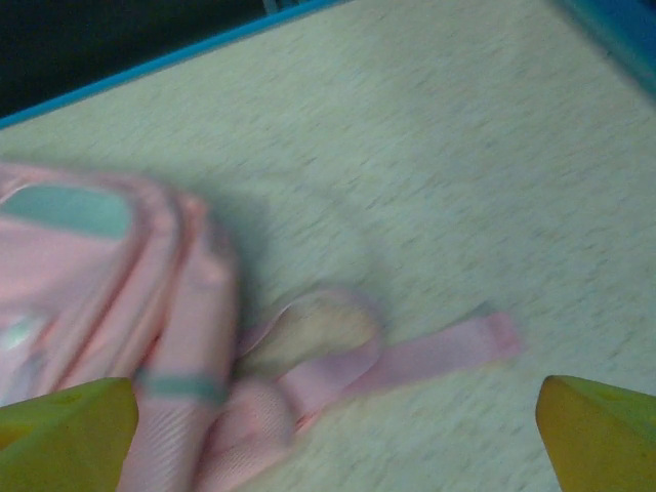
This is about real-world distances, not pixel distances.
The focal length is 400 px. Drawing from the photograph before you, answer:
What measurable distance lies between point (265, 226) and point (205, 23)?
27.3 cm

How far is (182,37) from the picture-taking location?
430mm

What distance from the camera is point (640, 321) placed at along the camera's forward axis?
21.9 cm

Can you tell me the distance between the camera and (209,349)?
20.4 cm

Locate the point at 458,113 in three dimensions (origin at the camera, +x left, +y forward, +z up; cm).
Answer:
(-10.0, 31.1, 10.6)

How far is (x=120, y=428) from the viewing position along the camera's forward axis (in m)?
0.089

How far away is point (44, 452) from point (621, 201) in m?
0.306

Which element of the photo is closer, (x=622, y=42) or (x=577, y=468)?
(x=577, y=468)

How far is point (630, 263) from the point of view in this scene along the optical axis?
0.234 meters

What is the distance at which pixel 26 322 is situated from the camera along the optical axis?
20.6 cm

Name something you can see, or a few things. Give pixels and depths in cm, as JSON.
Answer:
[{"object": "looped strap", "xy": [410, 354], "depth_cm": 23.4}]

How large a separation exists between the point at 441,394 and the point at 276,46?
13.64 inches

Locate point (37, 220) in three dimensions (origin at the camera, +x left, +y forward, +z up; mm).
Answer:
(182, 247, 18)

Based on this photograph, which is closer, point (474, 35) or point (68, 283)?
point (68, 283)

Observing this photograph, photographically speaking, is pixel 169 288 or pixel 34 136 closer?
pixel 169 288

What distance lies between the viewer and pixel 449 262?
0.840 feet

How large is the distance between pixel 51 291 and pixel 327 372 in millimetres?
158

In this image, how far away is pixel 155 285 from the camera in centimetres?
21.4
